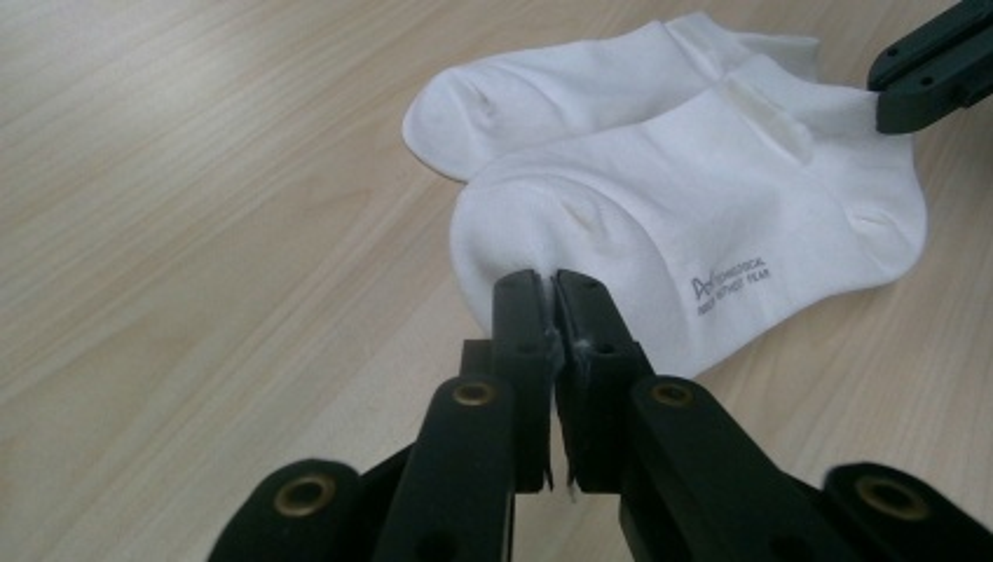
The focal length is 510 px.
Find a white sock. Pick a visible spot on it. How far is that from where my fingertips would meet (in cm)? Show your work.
Where the fingertips would meet: pixel (540, 315), depth ≈ 11.4 cm
White sock: pixel (736, 207), depth ≈ 16.4 cm
Ahead = object depth - fingertip depth = 16.4 - 11.4 = 5.0 cm
Right of the fingertips ≈ 6.8 cm
Down from the fingertips ≈ -3.1 cm
Distance = √(ahead² + right² + down²) = √(5.0² + 6.8² + (-3.1)²) = 9.0 cm
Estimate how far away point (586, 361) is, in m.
0.078
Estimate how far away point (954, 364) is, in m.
0.187
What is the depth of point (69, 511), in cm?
14.4
